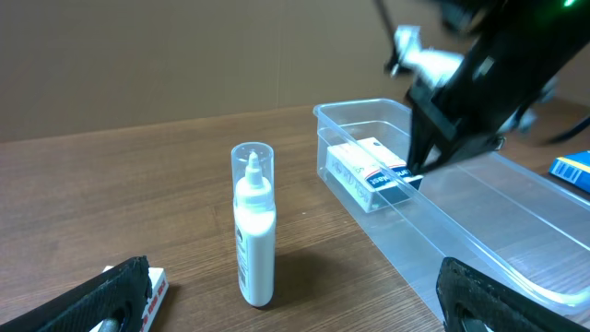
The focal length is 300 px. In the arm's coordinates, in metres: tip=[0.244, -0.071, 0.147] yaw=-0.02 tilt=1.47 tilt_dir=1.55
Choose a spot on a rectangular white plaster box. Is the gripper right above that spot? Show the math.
Rectangular white plaster box: at (370, 171)
Where the gripper would land: below the picture
Offset right in the picture ≈ 0.077 m
Offset up in the picture ≈ 0.186 m
Picture right, in the arm's axes = (cos(yaw), sin(yaw)) = (cos(-0.02), sin(-0.02)) = (1.000, -0.020)
Picture up, in the arm's axes = (-sin(yaw), cos(yaw)) = (0.020, 1.000)
Move = offset right × picture right + offset up × picture up = 0.077 × (1.000, -0.020) + 0.186 × (0.020, 1.000) = (0.081, 0.184) m
Goal = tip + move = (0.244, -0.071) + (0.081, 0.184) = (0.325, 0.113) m
Length of the move = √(0.081² + 0.184²) = 0.201 m
Lined up (within 0.02 m)? 0.201 ≥ 0.02, so no
